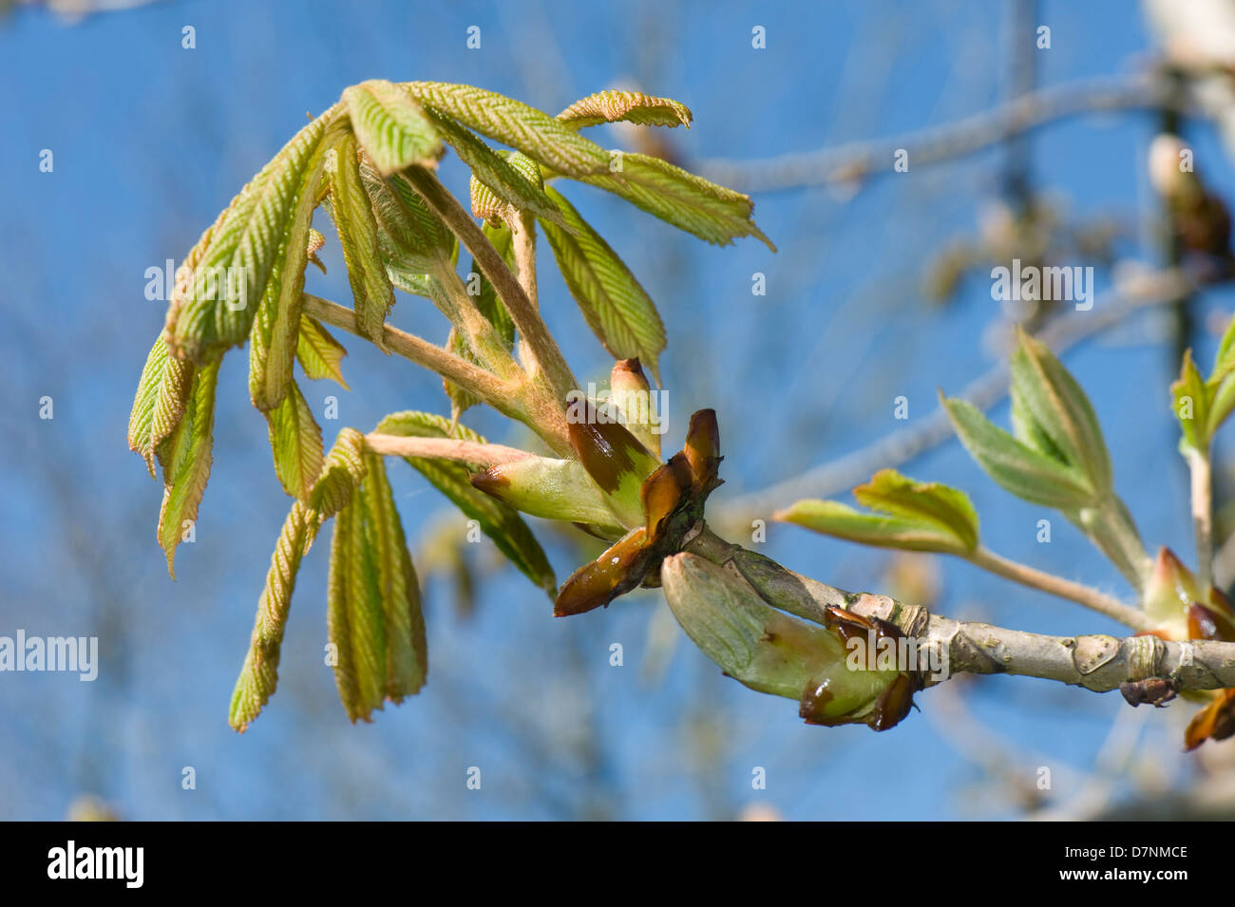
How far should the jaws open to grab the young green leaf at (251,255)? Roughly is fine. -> 16 mm
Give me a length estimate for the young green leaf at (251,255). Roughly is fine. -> 41 mm
